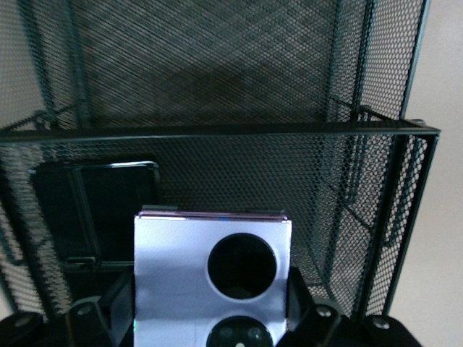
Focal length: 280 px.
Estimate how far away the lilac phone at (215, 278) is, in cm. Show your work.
Physical span ≈ 7.4 cm
Edges: (135, 277), (287, 280)
Apparent span = √((287 - 135)² + (280 - 277)²) = 152 px
Depth = focal length × physical span / apparent span = 280 × 7.4 / 152 = 13.6 cm
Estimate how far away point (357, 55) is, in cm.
23.1
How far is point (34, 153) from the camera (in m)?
0.161
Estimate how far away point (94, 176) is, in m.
0.173
